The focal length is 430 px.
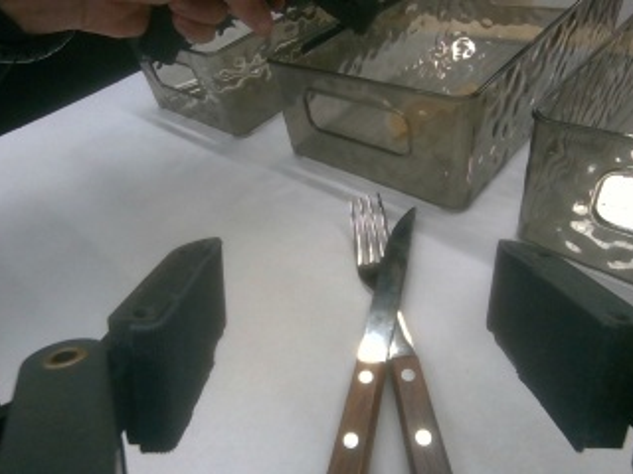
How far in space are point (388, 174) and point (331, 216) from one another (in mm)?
46

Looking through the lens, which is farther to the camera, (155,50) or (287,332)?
(155,50)

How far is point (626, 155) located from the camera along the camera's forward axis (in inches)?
6.64

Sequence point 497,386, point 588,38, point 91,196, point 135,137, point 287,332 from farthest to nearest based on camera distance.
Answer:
point 135,137 > point 91,196 > point 588,38 > point 287,332 > point 497,386

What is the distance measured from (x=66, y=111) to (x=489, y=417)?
529mm

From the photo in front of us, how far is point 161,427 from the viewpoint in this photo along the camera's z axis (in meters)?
0.070

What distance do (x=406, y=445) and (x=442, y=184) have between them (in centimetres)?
14.7

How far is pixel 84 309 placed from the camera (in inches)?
10.20

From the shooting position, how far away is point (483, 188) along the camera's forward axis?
0.883ft

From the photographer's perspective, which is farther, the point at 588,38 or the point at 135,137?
the point at 135,137

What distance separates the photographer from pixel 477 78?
380mm

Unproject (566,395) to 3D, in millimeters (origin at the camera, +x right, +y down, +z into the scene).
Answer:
(44, 28, 75)

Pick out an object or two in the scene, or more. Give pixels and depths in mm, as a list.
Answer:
- knife (378,334): 202 mm

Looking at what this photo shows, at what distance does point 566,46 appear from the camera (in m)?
0.280

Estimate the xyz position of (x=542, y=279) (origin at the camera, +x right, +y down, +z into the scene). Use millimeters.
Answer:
(43, 8, 81)

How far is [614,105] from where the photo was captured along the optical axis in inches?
11.15

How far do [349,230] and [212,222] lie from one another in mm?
98

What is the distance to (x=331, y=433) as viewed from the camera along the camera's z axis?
0.591 feet
